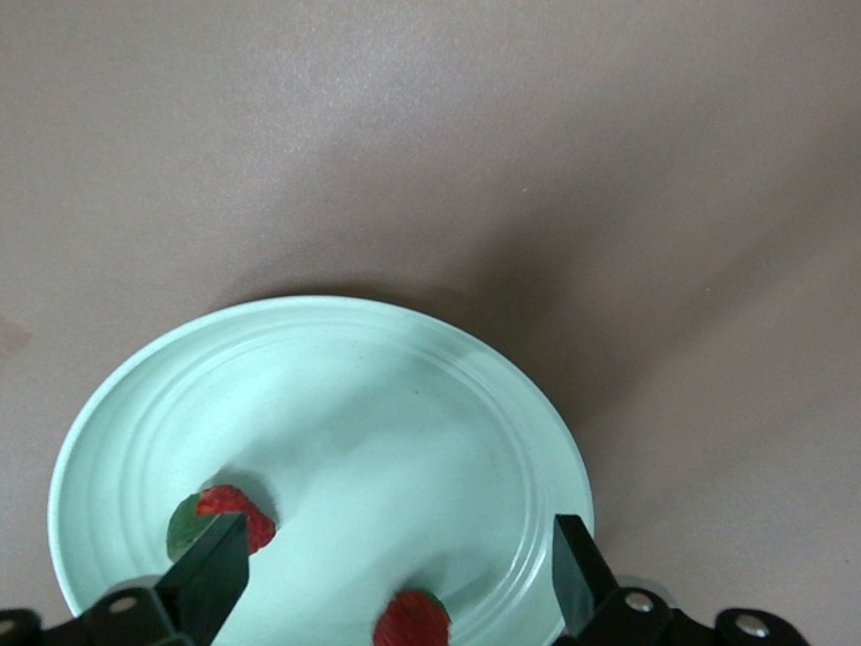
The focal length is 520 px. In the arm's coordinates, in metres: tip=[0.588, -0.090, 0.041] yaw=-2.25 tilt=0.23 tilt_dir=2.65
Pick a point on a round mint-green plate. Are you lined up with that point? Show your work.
Round mint-green plate: pixel (410, 460)
Going straight down, the gripper lands at: (403, 453)
Gap right in the image ≈ 0.003 m
Gap up in the image ≈ -0.003 m
Image right, in the arm's axes = (cos(yaw), sin(yaw)) = (cos(-2.25), sin(-2.25)) = (-0.628, -0.778)
Image up, in the arm's axes = (-sin(yaw), cos(yaw)) = (0.778, -0.628)
Move = gap right × image right + gap up × image up = 0.003 × (-0.628, -0.778) + (-0.003) × (0.778, -0.628) = (-0.004, 0.000) m
Goal = tip + move = (0.588, -0.090) + (-0.004, 0.000) = (0.584, -0.090) m
Length of the move = √((-0.004)² + 0.000²) = 0.004 m
Lined up (within 0.02 m)? 0.004 < 0.02, so yes
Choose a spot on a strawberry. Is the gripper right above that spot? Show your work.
Strawberry: pixel (413, 619)
Going straight down, the gripper lands at: (403, 453)
Gap right in the image ≈ 0.001 m
Gap up in the image ≈ -0.070 m
Image right, in the arm's axes = (cos(yaw), sin(yaw)) = (cos(-2.25), sin(-2.25)) = (-0.628, -0.778)
Image up, in the arm's axes = (-sin(yaw), cos(yaw)) = (0.778, -0.628)
Move = gap right × image right + gap up × image up = 0.001 × (-0.628, -0.778) + (-0.070) × (0.778, -0.628) = (-0.055, 0.043) m
Goal = tip + move = (0.588, -0.090) + (-0.055, 0.043) = (0.533, -0.047) m
Length of the move = √((-0.055)² + 0.043²) = 0.070 m
Lined up (within 0.02 m)? 0.070 ≥ 0.02, so no
